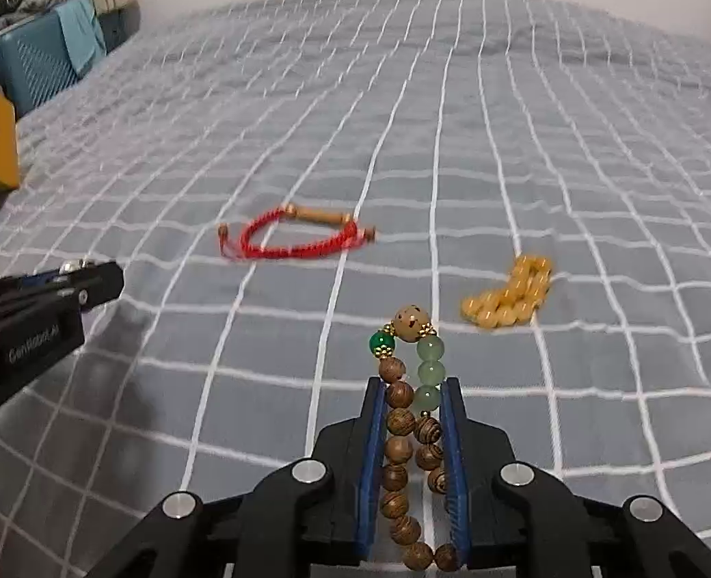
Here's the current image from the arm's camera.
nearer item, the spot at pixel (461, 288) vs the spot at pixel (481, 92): the spot at pixel (461, 288)
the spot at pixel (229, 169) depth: 34.1 cm
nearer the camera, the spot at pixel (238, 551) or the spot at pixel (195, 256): the spot at pixel (238, 551)
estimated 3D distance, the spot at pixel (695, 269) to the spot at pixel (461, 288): 15.9 cm
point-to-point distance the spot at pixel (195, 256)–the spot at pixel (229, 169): 12.4 cm
